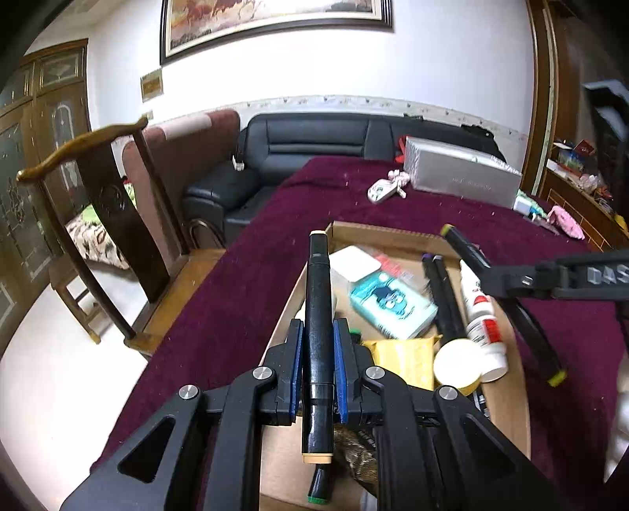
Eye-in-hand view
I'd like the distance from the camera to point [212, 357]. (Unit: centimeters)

About 18cm.

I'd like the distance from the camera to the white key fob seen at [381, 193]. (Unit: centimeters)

About 43cm.

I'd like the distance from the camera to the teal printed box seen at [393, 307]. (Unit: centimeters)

About 20cm.

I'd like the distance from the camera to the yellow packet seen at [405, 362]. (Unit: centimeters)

About 15cm.

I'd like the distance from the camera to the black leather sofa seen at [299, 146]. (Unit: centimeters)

About 136cm.

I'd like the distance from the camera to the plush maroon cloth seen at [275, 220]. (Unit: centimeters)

About 36cm.

